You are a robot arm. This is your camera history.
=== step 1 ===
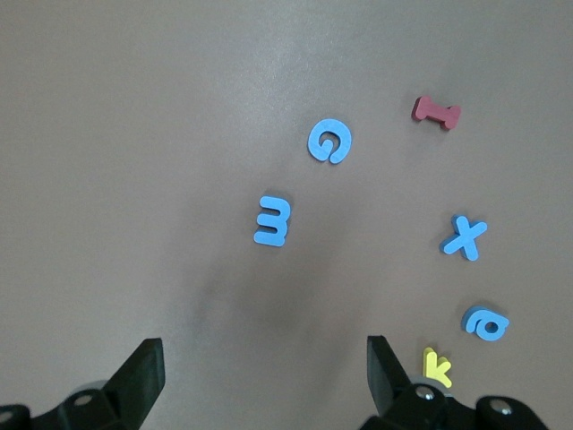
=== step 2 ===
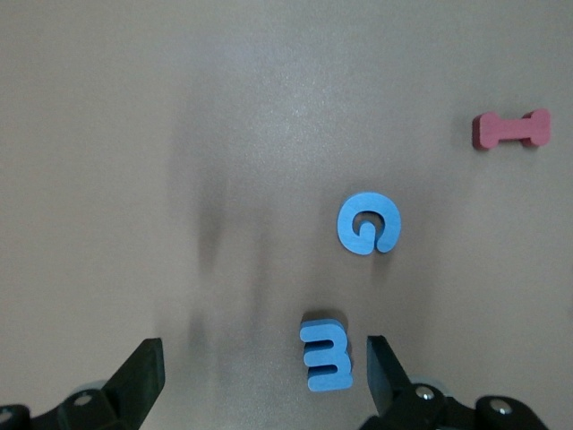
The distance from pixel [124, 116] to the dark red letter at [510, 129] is nineteen centimetres.
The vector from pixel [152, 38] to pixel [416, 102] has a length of fourteen centimetres.
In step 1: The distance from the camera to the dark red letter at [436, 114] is twenty-five centimetres.
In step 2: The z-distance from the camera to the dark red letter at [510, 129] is sixteen centimetres.
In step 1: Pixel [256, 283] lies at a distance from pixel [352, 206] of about ten centimetres.
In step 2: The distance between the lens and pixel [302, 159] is eighteen centimetres.
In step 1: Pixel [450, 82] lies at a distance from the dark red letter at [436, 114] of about three centimetres.
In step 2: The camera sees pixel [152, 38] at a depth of eighteen centimetres.
